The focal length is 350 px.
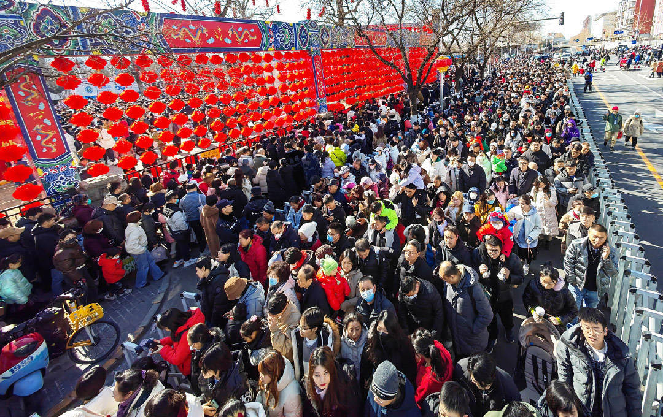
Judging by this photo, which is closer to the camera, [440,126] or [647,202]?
[647,202]

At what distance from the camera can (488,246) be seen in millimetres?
4070

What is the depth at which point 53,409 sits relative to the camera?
4219 millimetres

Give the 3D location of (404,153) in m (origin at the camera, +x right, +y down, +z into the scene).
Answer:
(1.89, -1.44, 9.12)

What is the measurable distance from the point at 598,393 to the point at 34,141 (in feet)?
34.4

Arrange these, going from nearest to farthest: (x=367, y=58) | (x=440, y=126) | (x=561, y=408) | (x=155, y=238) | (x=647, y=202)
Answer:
(x=561, y=408) → (x=155, y=238) → (x=647, y=202) → (x=440, y=126) → (x=367, y=58)

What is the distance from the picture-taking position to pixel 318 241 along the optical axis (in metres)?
5.13

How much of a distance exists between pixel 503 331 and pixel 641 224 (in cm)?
491

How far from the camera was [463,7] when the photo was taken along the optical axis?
14.7 metres

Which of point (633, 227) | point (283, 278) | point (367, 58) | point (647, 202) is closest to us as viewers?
point (283, 278)

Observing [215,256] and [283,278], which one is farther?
[215,256]

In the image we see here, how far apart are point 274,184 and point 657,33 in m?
86.3

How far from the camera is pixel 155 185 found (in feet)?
23.6

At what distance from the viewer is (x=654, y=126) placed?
15.2 metres

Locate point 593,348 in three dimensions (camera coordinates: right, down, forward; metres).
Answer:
(2.05, 1.09, 2.74)

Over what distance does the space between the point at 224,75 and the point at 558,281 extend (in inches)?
371

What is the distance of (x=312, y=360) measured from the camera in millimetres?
2721

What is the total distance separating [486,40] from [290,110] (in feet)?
68.1

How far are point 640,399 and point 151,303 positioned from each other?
6447mm

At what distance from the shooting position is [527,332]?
3176 mm

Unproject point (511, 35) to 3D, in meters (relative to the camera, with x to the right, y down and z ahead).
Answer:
(15.58, -15.00, 30.50)

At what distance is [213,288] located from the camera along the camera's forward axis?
4.06m

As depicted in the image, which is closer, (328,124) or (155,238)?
(155,238)
